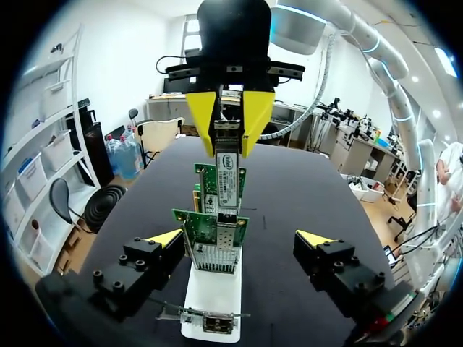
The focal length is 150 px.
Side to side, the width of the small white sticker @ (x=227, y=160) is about 1.5 cm.
